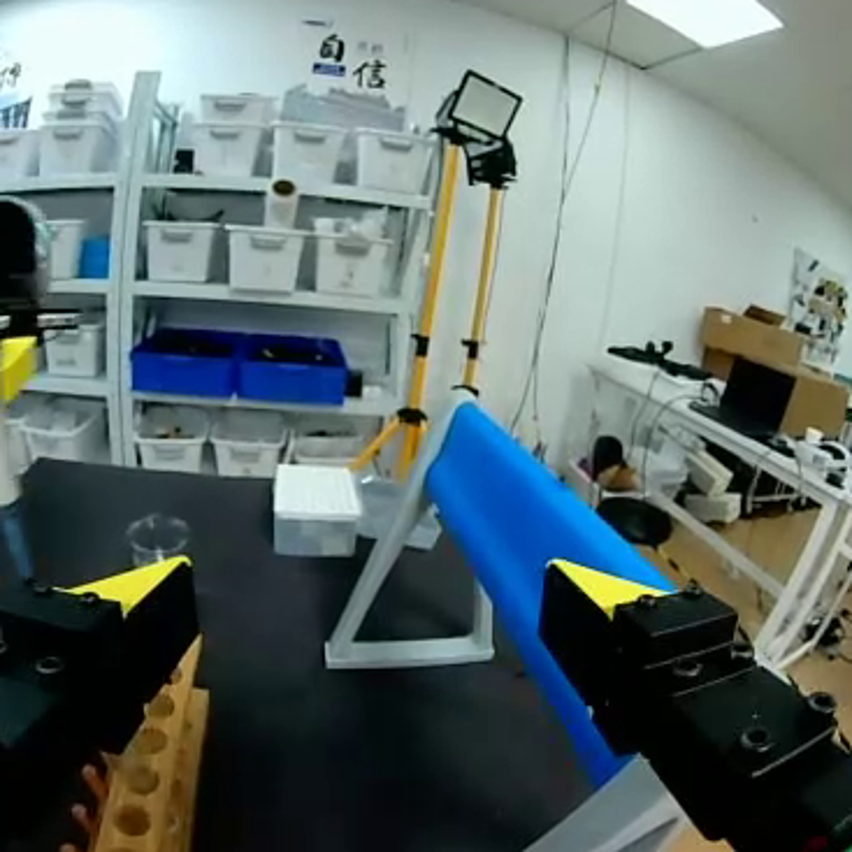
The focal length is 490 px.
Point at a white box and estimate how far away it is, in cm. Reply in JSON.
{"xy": [319, 511], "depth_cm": 56.9}
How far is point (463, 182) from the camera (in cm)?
223.7
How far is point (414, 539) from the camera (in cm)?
60.5
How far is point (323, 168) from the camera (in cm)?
172.8
